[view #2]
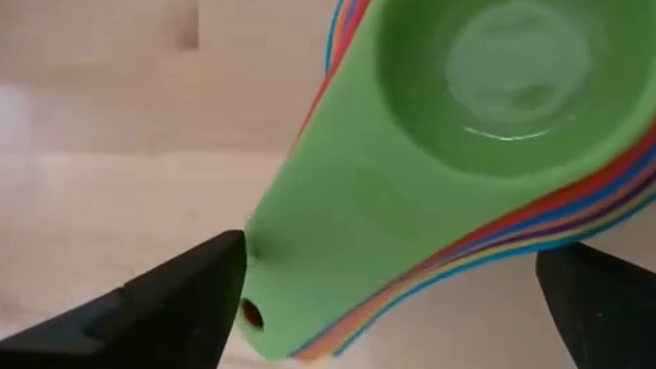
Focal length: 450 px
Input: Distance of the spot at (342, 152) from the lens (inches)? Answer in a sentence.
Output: The spot at (342, 152) lies at roughly 3.5 in from the camera.
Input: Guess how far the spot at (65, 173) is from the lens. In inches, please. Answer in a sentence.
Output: The range from the camera to the spot at (65, 173) is 10.0 in.
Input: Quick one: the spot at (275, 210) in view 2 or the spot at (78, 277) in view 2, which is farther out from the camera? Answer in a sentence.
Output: Given the spot at (78, 277) in view 2 and the spot at (275, 210) in view 2, the farther one from the lens is the spot at (78, 277) in view 2.
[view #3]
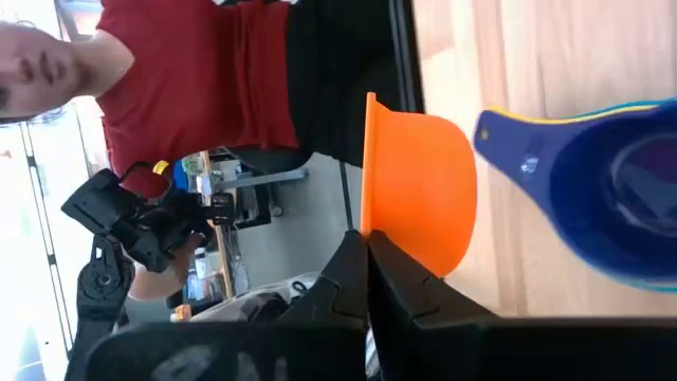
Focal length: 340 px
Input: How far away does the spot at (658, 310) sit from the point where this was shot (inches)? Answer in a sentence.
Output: Looking through the camera, the spot at (658, 310) is about 7.7 in away.
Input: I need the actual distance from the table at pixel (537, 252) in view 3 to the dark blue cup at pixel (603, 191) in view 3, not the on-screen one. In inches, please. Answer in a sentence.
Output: distance from the table at pixel (537, 252) in view 3 to the dark blue cup at pixel (603, 191) in view 3 is roughly 3.1 in
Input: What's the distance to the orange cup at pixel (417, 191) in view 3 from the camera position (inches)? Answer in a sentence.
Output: The picture puts the orange cup at pixel (417, 191) in view 3 at a depth of 4.4 in.
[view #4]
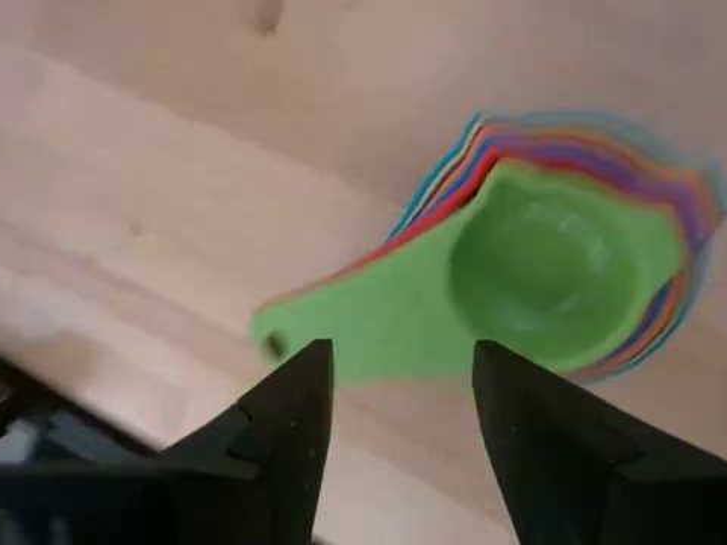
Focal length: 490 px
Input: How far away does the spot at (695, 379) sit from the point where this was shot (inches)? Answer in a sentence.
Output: The spot at (695, 379) appears at a camera distance of 7.6 in.
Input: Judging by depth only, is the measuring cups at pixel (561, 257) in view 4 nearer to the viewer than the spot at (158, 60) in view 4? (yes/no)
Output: yes
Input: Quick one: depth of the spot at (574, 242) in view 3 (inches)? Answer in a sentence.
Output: The picture puts the spot at (574, 242) in view 3 at a depth of 7.0 in.
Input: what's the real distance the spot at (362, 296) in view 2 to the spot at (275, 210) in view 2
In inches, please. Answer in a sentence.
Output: In the real scene, the spot at (362, 296) in view 2 and the spot at (275, 210) in view 2 are separated by 1.1 in, point to point.
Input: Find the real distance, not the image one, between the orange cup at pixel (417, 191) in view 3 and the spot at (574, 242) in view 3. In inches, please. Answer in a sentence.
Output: The vector from the orange cup at pixel (417, 191) in view 3 to the spot at (574, 242) in view 3 has a length of 4.8 in.
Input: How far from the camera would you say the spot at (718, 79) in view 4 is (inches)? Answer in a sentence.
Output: The scene depth at the spot at (718, 79) in view 4 is 6.7 in.
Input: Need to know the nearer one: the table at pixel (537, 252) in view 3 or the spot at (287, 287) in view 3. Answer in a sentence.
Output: Between the table at pixel (537, 252) in view 3 and the spot at (287, 287) in view 3, the one more in the foreground is the table at pixel (537, 252) in view 3.
